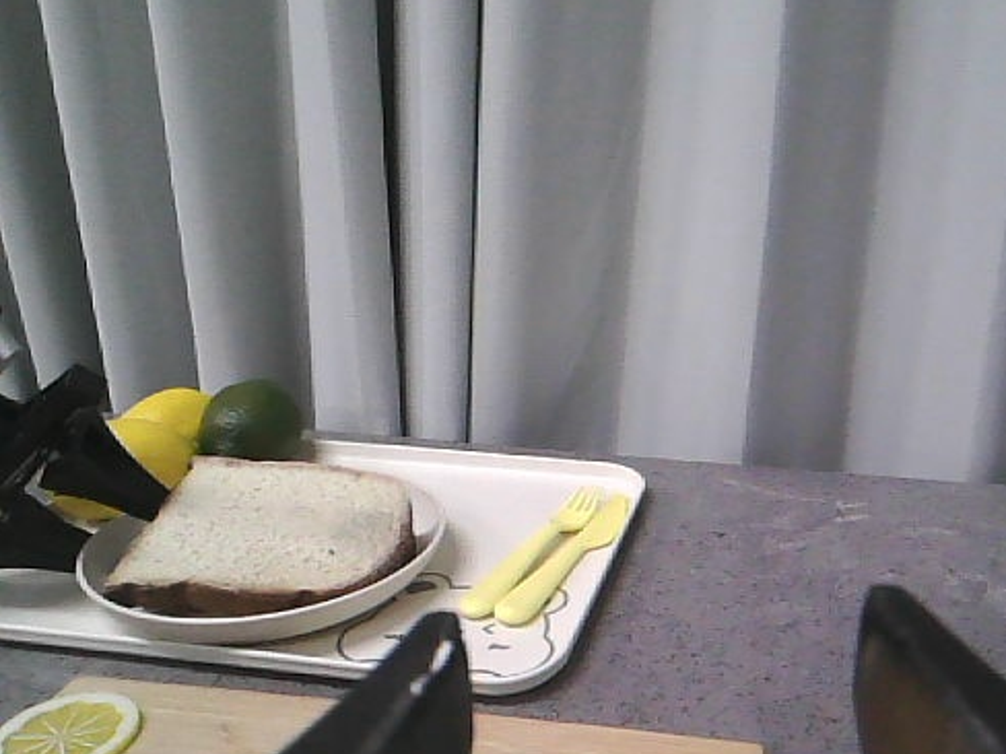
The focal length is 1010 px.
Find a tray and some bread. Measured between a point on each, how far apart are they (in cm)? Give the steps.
Tray: pixel (495, 497), depth ≈ 70.4 cm
Bread: pixel (248, 538), depth ≈ 55.3 cm
Difference across the image ≈ 11.0 cm
Depth difference = 70.4 - 55.3 = 15.1 cm
Total distance = √(difference across the image² + depth difference²) = √(11.0² + 15.1²) = 18.7 cm
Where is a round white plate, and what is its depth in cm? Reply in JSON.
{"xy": [106, 549], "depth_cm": 57.3}
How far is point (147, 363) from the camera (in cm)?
87.5
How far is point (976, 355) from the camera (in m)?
0.733
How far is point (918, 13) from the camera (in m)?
0.687
